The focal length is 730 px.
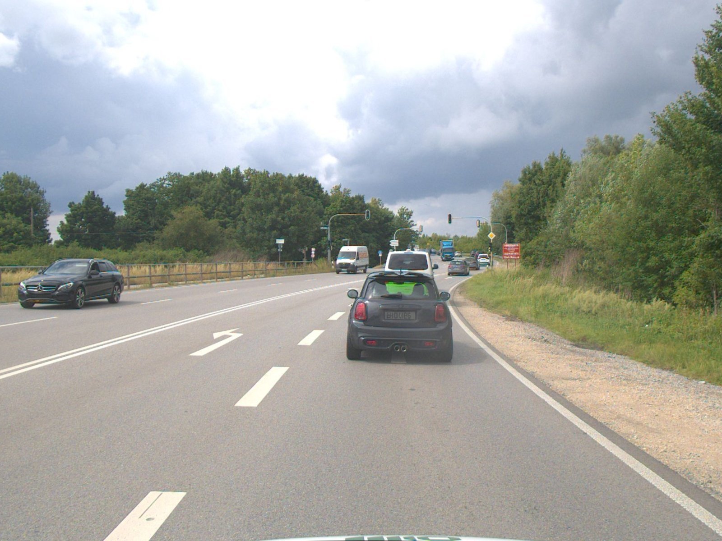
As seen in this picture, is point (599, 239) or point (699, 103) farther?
point (599, 239)

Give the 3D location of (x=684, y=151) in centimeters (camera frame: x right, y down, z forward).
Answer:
(786, -275, 1763)

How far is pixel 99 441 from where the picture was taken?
6254 millimetres

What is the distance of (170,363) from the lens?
11060mm

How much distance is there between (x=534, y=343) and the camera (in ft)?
49.3

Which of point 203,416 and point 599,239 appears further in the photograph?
point 599,239

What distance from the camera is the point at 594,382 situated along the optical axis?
10366 mm

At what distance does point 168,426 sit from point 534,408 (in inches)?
155

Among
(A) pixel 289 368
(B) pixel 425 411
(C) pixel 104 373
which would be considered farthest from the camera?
(A) pixel 289 368

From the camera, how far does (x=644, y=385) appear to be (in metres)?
10.3

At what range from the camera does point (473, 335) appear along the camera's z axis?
1604cm

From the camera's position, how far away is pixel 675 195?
2559cm

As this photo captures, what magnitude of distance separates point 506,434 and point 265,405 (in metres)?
2.67

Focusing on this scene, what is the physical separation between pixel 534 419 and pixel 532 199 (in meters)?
62.7

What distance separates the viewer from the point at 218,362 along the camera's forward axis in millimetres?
11236

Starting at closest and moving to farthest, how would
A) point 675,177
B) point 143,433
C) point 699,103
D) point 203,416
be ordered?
point 143,433 < point 203,416 < point 699,103 < point 675,177

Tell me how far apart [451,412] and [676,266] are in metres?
19.5

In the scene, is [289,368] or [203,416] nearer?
[203,416]

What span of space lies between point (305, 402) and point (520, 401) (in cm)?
248

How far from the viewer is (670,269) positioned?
80.8ft

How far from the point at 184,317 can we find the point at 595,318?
36.3ft

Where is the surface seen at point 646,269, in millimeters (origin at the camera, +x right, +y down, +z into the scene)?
(10528, -29, 26765)

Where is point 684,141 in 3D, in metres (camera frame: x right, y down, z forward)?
(7.91, -3.02, 17.76)
